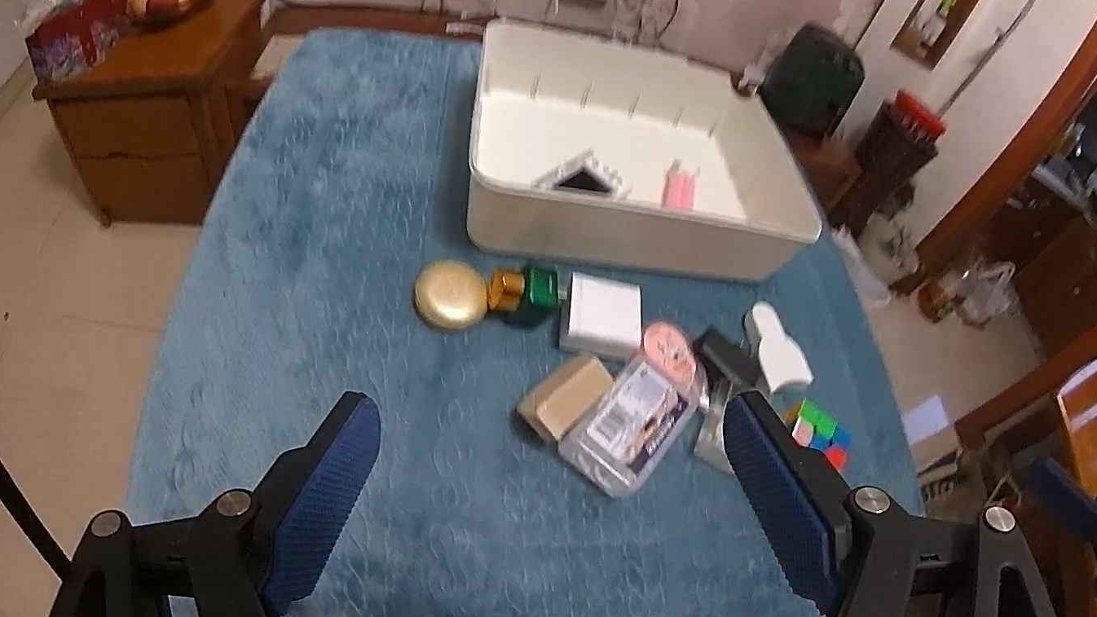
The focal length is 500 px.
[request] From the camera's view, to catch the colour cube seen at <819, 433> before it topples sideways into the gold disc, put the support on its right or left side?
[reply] Left.
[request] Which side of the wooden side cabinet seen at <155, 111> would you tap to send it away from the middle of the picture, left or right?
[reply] Right.
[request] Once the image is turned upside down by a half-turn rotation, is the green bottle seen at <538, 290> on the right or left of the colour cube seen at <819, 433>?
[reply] Right.
